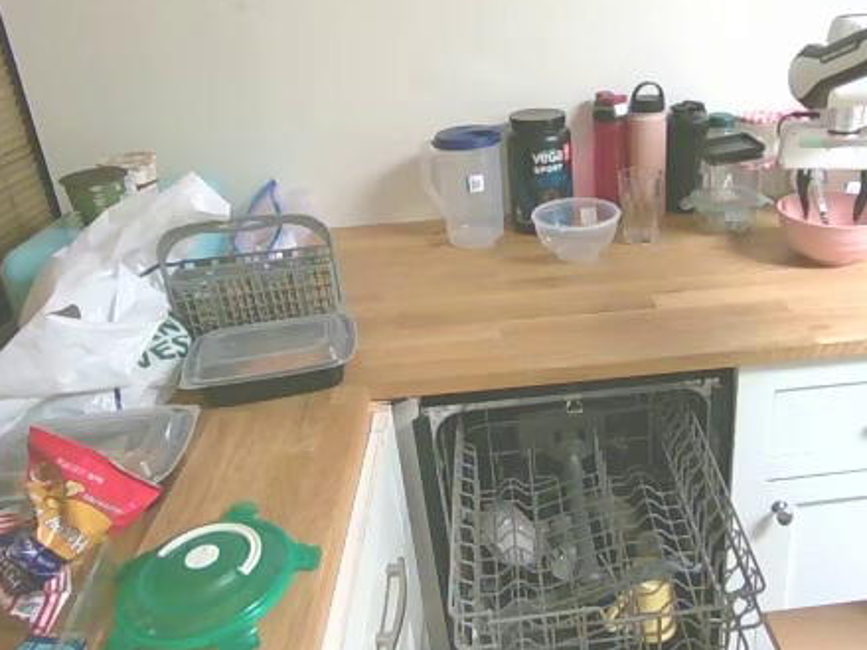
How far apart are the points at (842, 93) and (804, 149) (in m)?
0.180
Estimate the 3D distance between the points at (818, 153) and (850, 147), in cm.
5.1
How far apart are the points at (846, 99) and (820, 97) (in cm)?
4.6
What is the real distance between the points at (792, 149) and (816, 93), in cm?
19.0
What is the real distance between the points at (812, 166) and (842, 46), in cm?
29.6
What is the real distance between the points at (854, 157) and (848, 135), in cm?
4.6
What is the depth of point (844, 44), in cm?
106.6
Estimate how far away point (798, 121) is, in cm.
131.5
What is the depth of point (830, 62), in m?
1.096
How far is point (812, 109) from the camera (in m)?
1.172
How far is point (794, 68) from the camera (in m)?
1.174
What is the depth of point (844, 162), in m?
1.316
